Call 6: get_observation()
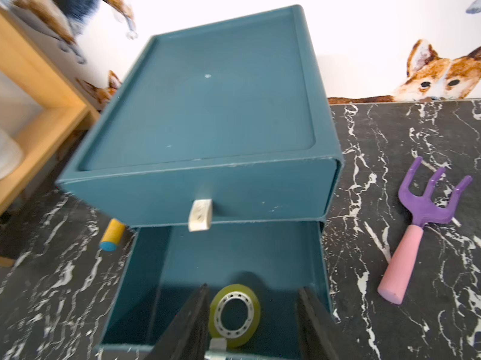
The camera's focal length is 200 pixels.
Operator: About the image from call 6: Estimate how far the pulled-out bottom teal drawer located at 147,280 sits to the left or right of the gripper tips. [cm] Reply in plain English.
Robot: Just about 11.9 cm left.
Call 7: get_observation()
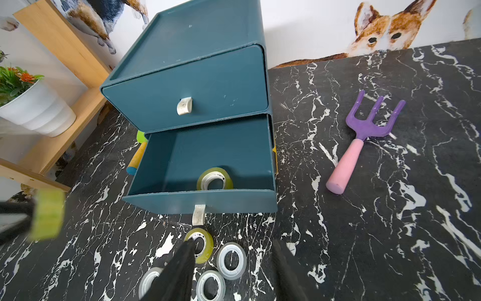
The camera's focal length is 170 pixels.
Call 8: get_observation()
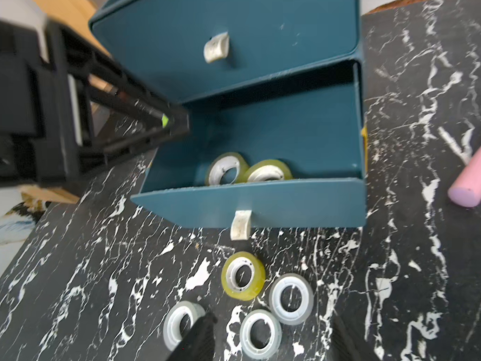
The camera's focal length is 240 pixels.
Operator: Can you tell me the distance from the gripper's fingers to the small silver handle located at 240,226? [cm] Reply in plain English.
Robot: roughly 9.2 cm
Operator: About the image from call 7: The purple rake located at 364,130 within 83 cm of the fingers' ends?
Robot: Yes
